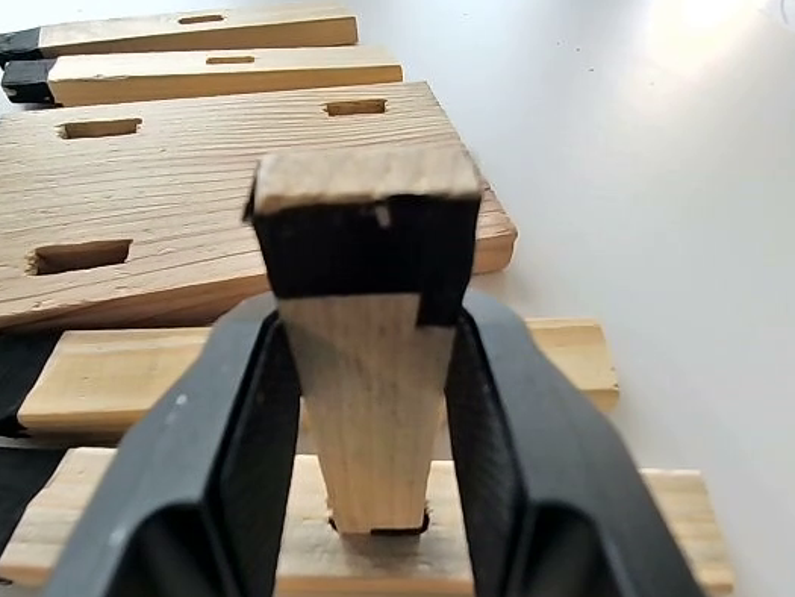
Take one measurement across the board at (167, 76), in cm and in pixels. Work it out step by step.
Actual span ≈ 21.4 cm
Opposite edges: (2, 84), (398, 66)
Span in pixels = √((398 - 2)² + (84 - 66)²) = 396 px
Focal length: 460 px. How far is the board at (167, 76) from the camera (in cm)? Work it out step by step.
Distance = focal length · actual span / span in pixels = 460 · 21.4 / 396 = 24.9 cm
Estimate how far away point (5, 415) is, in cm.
13.6
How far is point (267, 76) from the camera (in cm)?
24.9
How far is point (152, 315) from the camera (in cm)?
16.7
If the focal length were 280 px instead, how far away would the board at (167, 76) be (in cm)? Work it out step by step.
Distance = focal length · actual span / span in pixels = 280 · 21.4 / 396 = 15.1 cm
